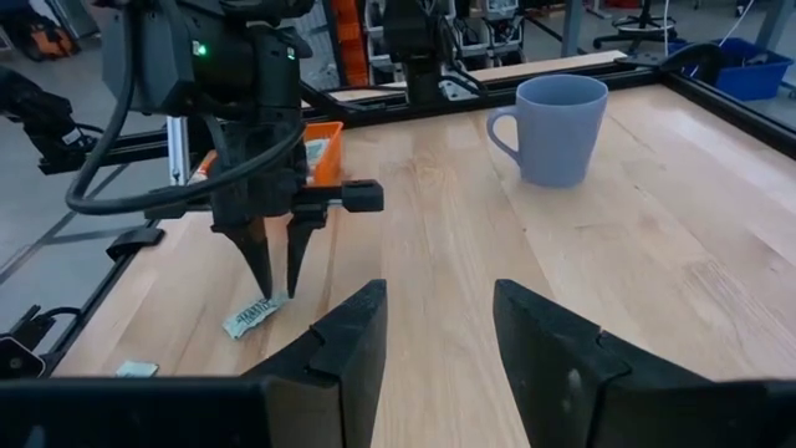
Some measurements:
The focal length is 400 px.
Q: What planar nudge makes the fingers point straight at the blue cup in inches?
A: Right 5.4 inches, up 0.9 inches
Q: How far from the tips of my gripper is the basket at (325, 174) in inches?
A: 14.9 inches
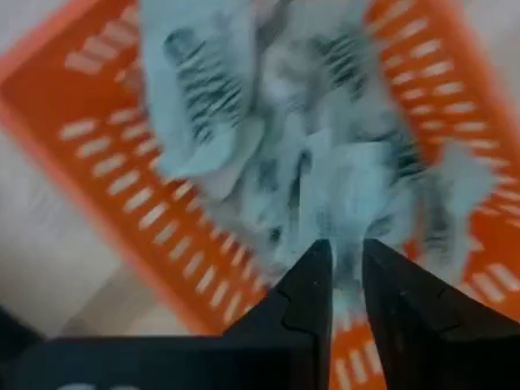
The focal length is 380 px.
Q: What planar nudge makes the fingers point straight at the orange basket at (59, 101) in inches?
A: Left 3.2 inches, up 1.6 inches
